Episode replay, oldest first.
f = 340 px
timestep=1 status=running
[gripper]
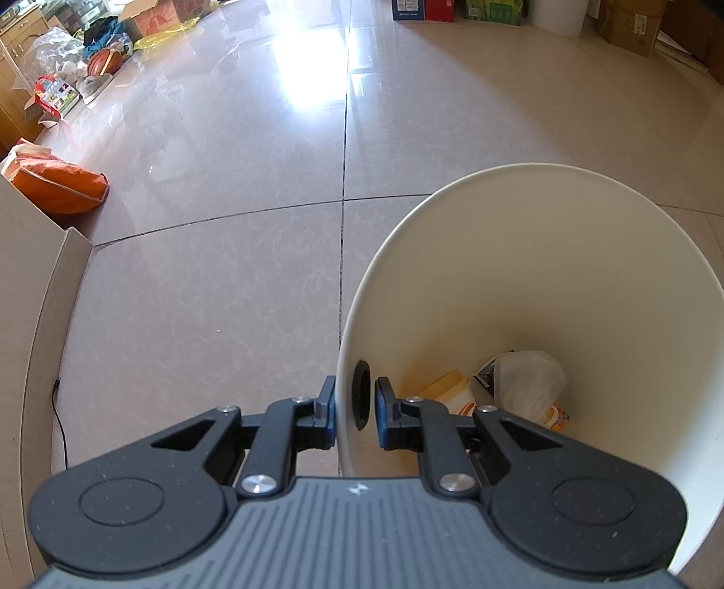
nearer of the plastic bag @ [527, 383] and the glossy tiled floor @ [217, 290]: plastic bag
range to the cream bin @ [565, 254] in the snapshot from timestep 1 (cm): 20
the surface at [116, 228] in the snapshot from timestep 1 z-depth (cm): 58
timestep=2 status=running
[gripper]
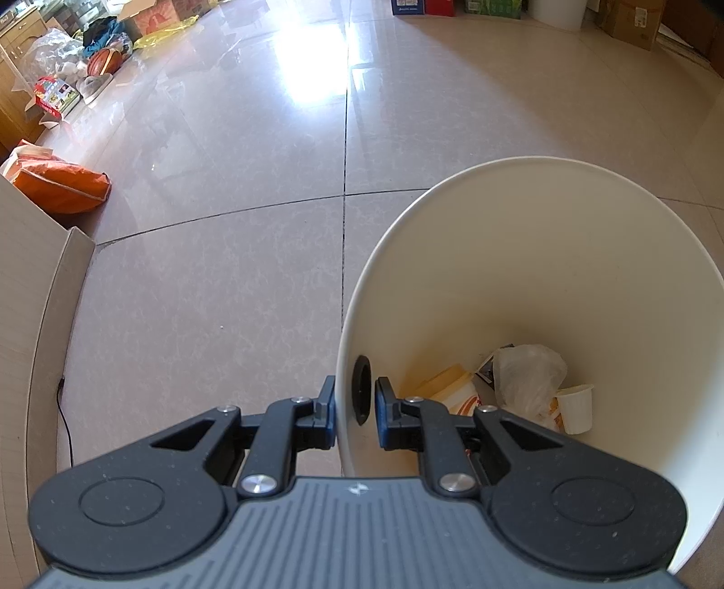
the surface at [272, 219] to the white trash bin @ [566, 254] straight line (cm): 43
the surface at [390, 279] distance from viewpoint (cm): 17
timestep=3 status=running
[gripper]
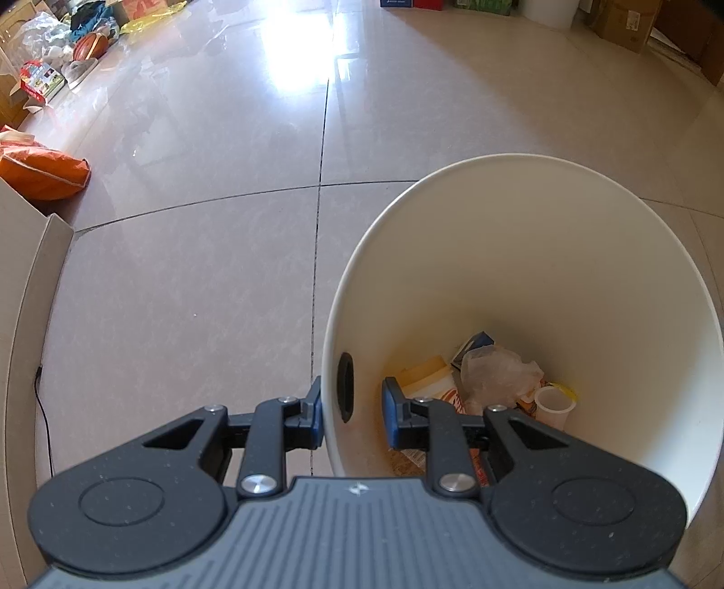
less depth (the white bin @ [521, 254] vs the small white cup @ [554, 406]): white bin
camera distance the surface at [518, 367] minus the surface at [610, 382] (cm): 9
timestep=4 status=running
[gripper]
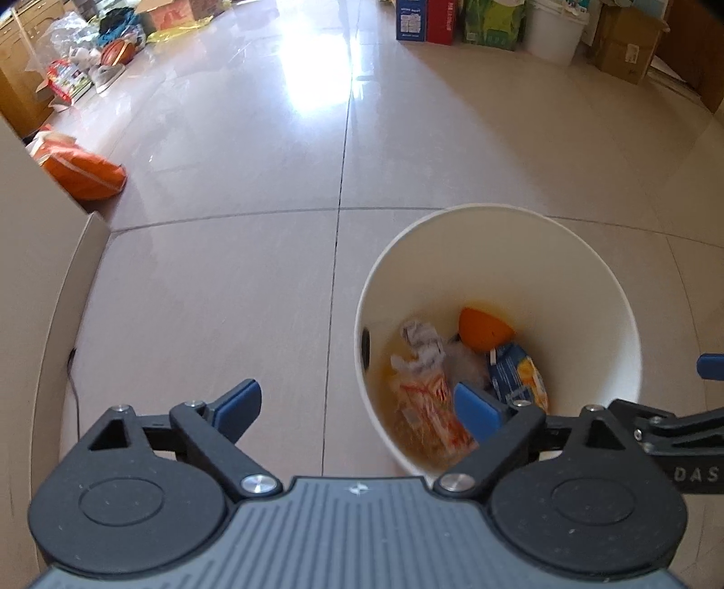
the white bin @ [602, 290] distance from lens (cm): 26
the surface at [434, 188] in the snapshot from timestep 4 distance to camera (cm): 63
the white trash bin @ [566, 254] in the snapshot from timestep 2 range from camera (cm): 20
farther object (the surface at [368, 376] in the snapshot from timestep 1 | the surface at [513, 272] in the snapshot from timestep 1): surface at [513, 272] in the snapshot from timestep 1
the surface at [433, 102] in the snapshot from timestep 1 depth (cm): 60
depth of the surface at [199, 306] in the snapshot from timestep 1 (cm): 47
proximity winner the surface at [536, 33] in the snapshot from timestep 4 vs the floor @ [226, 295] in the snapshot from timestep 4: floor @ [226, 295] in the snapshot from timestep 4
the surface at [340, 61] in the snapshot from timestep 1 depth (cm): 72
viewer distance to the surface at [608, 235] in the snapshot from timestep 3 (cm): 18
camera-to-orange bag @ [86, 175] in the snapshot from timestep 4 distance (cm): 57
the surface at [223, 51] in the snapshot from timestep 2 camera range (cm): 87
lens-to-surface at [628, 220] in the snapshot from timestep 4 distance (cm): 60
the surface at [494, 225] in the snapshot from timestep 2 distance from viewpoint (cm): 19
